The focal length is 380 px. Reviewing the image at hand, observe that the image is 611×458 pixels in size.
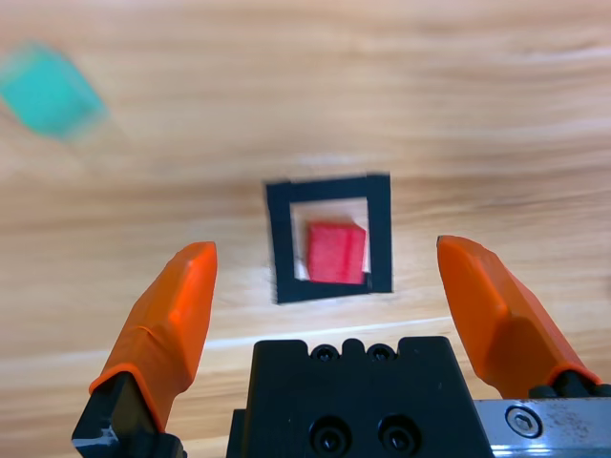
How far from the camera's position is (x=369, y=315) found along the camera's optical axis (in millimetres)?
324

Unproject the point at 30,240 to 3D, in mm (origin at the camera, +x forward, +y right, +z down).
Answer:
(291, -215, 7)

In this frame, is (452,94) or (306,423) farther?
(452,94)

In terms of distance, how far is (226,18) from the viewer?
10.89 inches

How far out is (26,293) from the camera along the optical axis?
0.297 metres

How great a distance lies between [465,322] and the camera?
11.6cm

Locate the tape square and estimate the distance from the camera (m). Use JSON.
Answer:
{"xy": [327, 287], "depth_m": 0.317}

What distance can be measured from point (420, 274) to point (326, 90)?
0.560 ft

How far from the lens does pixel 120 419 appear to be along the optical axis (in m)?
0.073

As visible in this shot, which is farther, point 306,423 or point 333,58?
point 333,58

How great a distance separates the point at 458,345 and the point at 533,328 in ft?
0.890

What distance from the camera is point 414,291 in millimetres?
324

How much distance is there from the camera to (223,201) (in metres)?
0.298

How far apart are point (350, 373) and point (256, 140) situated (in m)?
0.245

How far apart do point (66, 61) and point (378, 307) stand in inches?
12.19

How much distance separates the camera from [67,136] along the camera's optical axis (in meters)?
0.281

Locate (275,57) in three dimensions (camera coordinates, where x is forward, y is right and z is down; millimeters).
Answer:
(284, -22, -132)

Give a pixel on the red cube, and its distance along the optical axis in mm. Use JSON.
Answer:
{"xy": [336, 252], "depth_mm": 287}
